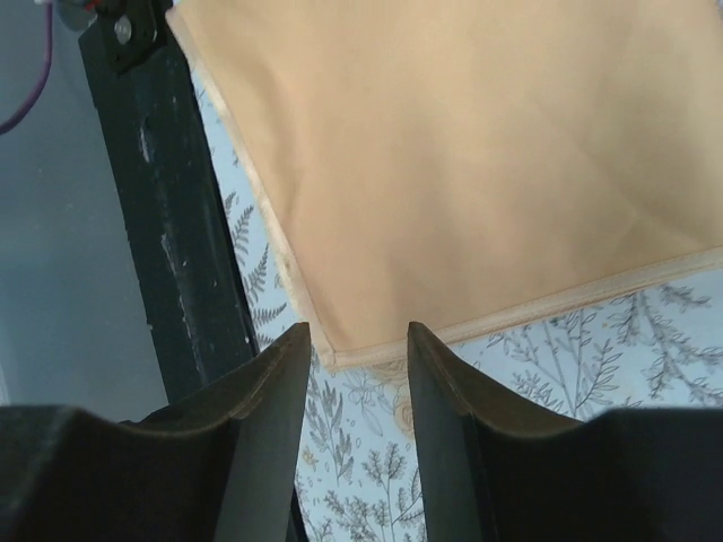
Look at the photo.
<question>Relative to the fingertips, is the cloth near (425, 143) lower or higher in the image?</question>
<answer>higher</answer>
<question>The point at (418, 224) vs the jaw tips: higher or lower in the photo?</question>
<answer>higher</answer>
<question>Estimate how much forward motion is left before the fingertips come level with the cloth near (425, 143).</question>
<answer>0.123 m</answer>
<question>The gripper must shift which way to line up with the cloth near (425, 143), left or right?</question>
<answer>right</answer>
